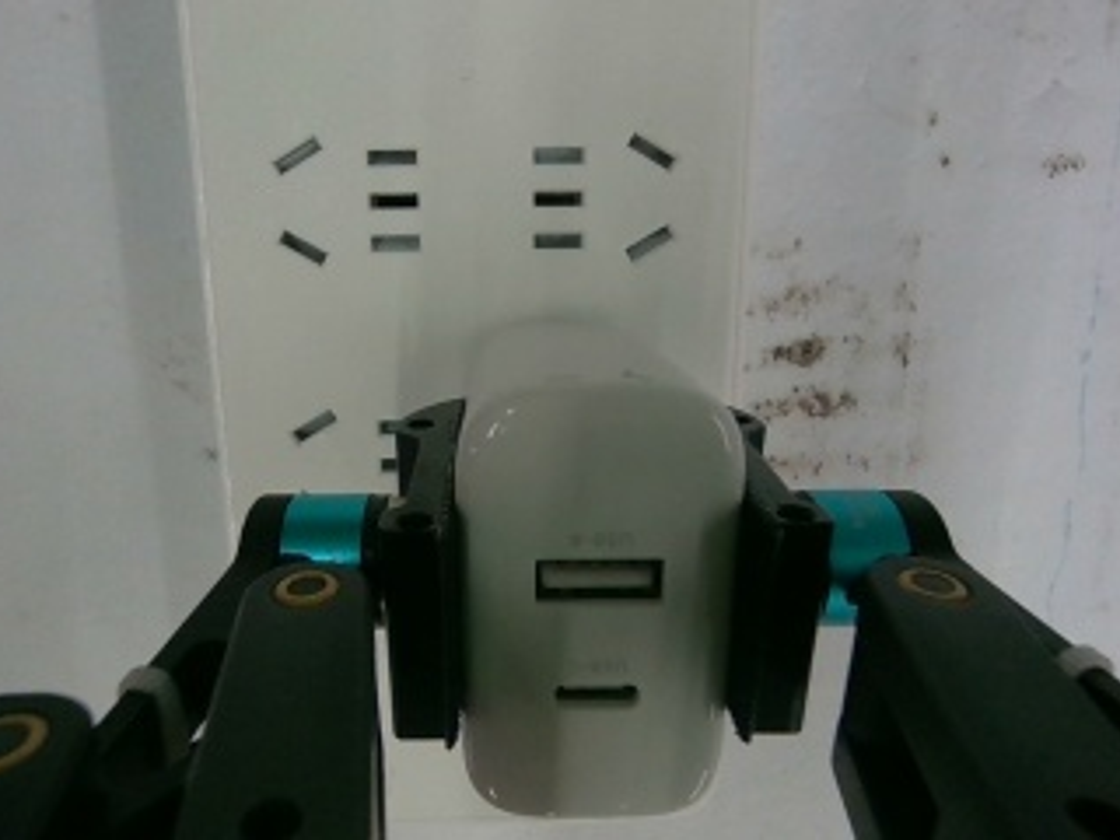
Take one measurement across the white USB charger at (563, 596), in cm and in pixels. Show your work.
True size ≈ 2.8 cm
Edge pixels: (467, 596), (726, 596)
Apparent size = 726 - 467 = 259 px
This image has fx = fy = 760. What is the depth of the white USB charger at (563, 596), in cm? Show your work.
Depth = focal length · true size / apparent size = 760 · 2.8 / 259 = 8.2 cm
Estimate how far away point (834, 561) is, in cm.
8.2
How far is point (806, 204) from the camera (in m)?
0.15
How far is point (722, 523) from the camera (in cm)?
8.0
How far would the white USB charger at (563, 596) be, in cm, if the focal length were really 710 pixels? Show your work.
Depth = focal length · true size / apparent size = 710 · 2.8 / 259 = 7.7 cm
